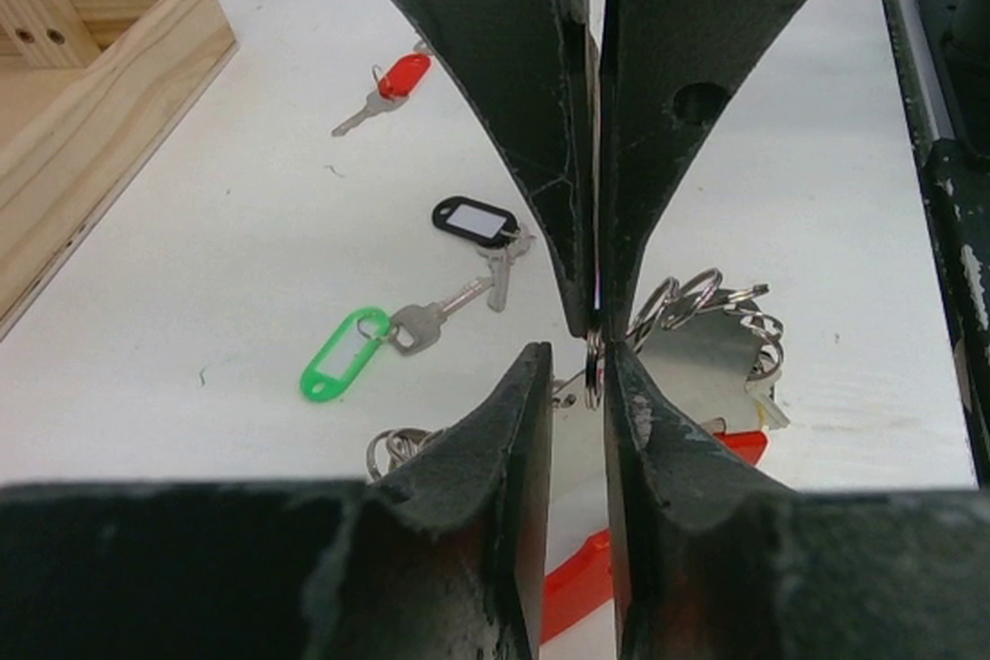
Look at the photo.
- Would the green-tagged key located at (362, 331) need a longer hook than the red-tagged key located at (397, 83) to pull it in to the camera?
1. no 2. yes
- 1. no
- To nudge the red-tagged key located at (397, 83) with the gripper, which way should the gripper head, right or left, from the camera's view?
1. left 2. right
- 1. left
- Sorting by position in the frame with the lowest in the image listed first, which of the green-tagged key located at (362, 331) or the red-tagged key located at (397, 83) comes first?
1. the red-tagged key 2. the green-tagged key
- 2. the green-tagged key
- If the green-tagged key located at (362, 331) were moved to exactly where the red-tagged key located at (397, 83) is, would it look bigger in the photo?
1. no 2. yes
- 1. no
- Which side of the photo, top or bottom, should a crop start from so that the green-tagged key located at (362, 331) disappears before the red-tagged key located at (397, 83)?
1. bottom 2. top
- 1. bottom
